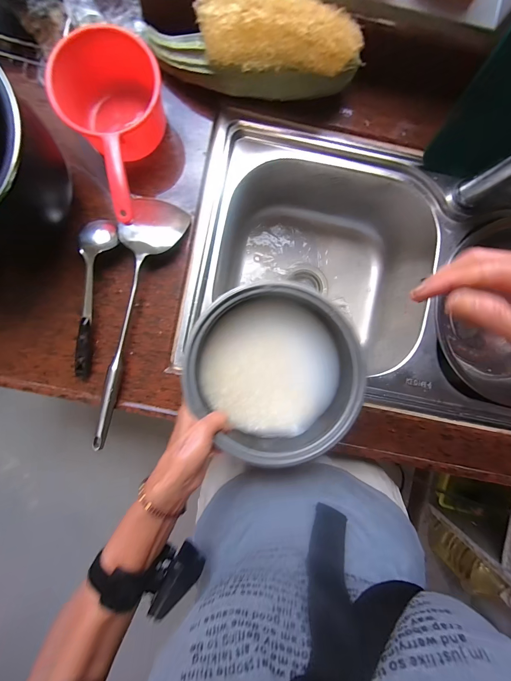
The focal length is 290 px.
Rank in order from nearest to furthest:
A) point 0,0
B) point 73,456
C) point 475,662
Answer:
point 475,662 < point 0,0 < point 73,456

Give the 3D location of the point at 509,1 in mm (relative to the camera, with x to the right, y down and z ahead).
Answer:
(319, -427, 363)

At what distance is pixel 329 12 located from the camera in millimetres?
349

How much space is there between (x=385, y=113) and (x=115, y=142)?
0.413m

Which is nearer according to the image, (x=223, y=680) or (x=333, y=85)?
(x=223, y=680)

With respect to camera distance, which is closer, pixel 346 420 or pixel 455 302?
pixel 455 302

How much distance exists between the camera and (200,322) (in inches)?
12.82

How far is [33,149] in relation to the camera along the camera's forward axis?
35.9 centimetres

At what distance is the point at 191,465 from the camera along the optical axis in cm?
27.6

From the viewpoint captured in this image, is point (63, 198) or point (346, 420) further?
point (63, 198)

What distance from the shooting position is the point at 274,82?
1.374 feet

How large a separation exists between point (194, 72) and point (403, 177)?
360 millimetres

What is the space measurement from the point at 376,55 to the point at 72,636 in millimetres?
757

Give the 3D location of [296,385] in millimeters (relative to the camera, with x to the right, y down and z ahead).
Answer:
(56, 62, 395)

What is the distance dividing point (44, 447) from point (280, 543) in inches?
74.51

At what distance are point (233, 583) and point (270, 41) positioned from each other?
57.2cm

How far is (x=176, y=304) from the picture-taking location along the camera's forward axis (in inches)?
17.78

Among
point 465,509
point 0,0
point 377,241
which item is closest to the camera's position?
point 0,0

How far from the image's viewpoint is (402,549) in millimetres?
338

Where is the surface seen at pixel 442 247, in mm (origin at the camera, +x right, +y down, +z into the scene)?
(317, -158, 490)

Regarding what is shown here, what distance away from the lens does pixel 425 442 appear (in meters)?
0.459

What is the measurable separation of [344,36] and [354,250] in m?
0.373

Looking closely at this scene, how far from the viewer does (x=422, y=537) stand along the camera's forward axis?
1.230m
